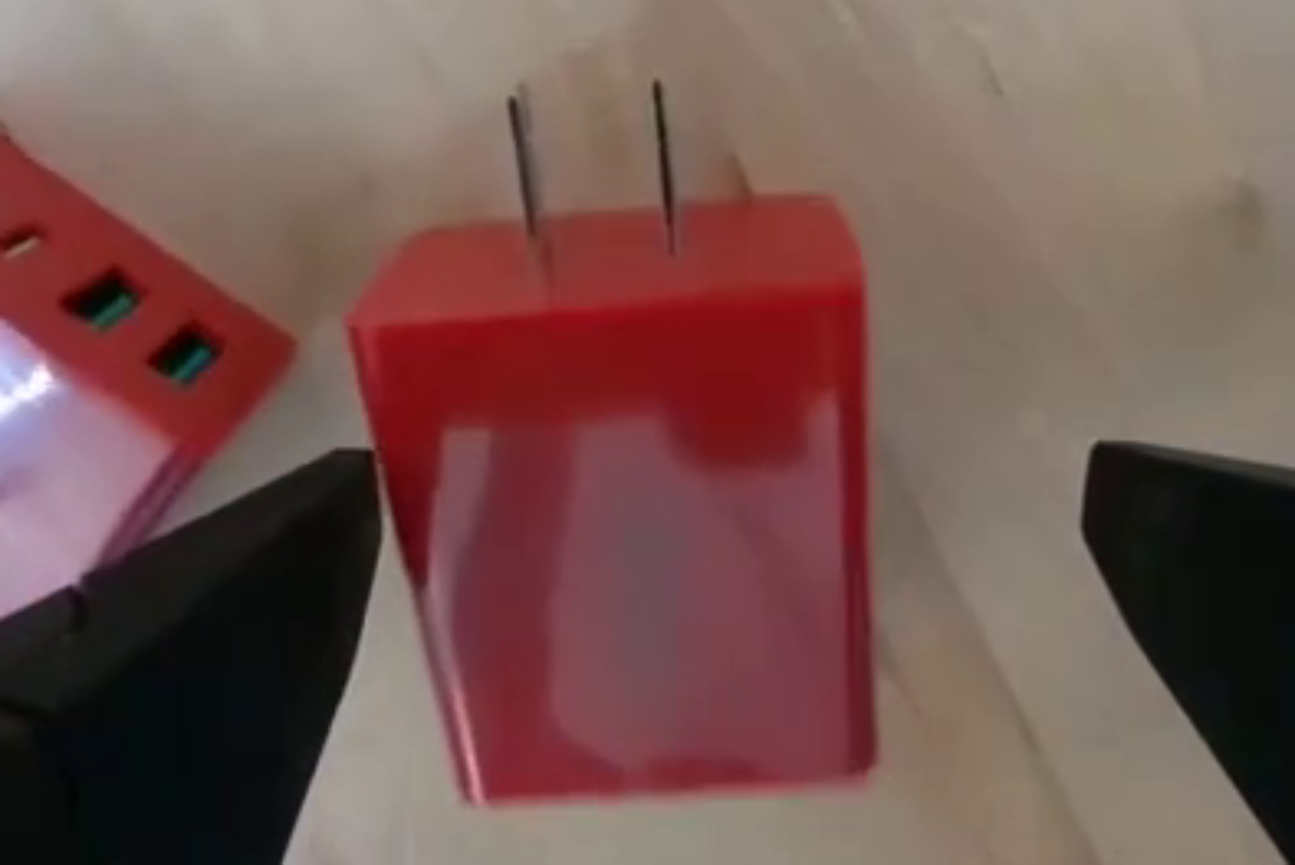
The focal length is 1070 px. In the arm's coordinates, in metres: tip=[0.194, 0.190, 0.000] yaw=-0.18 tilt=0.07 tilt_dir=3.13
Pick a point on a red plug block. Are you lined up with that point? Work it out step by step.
Red plug block: pixel (622, 485)
Going straight down, the gripper lands at: (749, 498)
Error right in the picture: about -0.012 m
Error up in the picture: about 0.009 m
Picture right, in the arm's axes = (cos(yaw), sin(yaw)) = (cos(-0.18), sin(-0.18)) = (0.984, -0.179)
Picture up, in the arm's axes = (-sin(yaw), cos(yaw)) = (0.179, 0.984)
Move = error right * picture right + error up * picture up = -0.012 * (0.984, -0.179) + 0.009 * (0.179, 0.984) = (-0.010, 0.011) m
Target = tip + move = (0.194, 0.190) + (-0.010, 0.011) = (0.184, 0.201) m
Distance to move = sqrt((-0.010)^2 + 0.011^2) = 0.015 m
Lined up (within 0.02 m)? 0.015 < 0.02, so yes
